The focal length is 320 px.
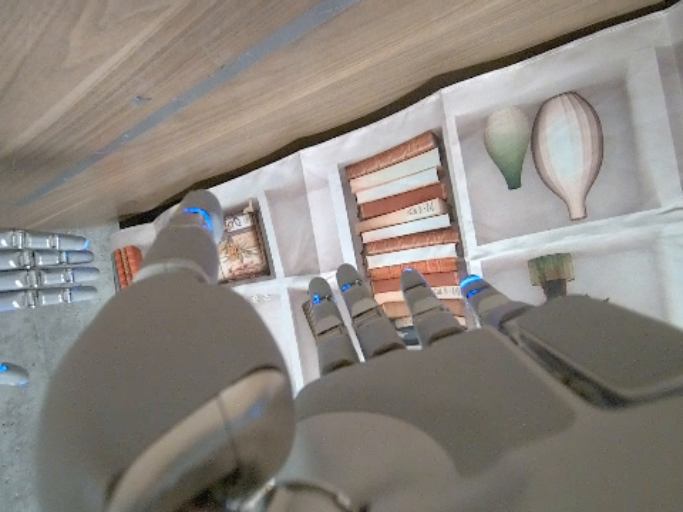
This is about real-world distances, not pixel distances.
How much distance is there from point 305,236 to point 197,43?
30.0 centimetres

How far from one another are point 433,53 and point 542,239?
0.225 m

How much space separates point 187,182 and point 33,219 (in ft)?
1.167

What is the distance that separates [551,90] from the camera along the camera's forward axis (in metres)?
0.378

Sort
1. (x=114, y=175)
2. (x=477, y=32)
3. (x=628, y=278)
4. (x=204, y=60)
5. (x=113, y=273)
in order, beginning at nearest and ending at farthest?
(x=204, y=60) < (x=477, y=32) < (x=628, y=278) < (x=114, y=175) < (x=113, y=273)

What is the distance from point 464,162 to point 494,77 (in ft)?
0.287

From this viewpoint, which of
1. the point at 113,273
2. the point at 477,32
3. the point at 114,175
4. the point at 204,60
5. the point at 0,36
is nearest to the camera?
the point at 0,36

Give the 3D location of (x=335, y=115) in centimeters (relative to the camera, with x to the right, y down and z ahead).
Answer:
(-1.2, -17.7, 44.6)

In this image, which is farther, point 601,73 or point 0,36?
point 601,73

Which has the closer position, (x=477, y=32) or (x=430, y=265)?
(x=477, y=32)

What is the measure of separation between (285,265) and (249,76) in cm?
29.8

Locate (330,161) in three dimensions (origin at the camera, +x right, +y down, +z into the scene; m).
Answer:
(-0.019, -0.128, 0.476)

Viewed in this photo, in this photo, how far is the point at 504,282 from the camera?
1.320 ft

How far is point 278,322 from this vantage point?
0.566 meters

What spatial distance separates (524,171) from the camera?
1.281 feet

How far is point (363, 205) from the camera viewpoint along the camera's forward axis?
0.469 meters

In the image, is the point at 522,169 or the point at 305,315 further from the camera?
the point at 305,315

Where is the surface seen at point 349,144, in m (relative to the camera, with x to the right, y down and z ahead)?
(0.008, -0.147, 0.464)

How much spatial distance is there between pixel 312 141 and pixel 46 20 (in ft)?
1.099

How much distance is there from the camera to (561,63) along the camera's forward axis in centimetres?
37.3

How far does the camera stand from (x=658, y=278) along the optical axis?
0.358 m

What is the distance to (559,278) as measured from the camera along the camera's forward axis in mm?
385

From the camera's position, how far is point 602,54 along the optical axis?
365mm
